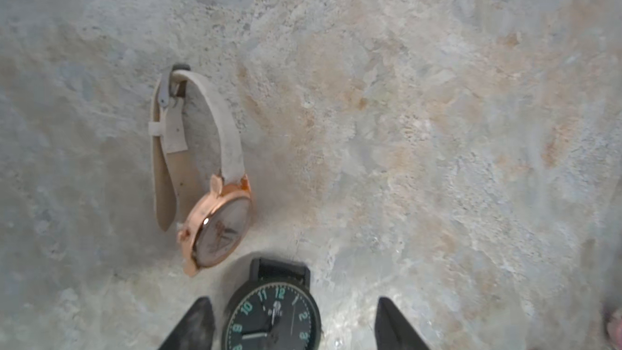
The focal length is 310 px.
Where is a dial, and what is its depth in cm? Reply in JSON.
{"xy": [272, 332], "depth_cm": 12.2}
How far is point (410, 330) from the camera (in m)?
0.078
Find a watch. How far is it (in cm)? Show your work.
Location: (213, 213)
Edges: (174, 65), (216, 263)
Span in the image = √((216 - 174)² + (263 - 65)²) = 202 px
Real span ≈ 6.7 cm
Distance from the camera = focal length × real span / span in the image = 310 × 6.7 / 202 = 10.3 cm
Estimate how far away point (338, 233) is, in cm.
14.0
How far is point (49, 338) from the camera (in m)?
0.112
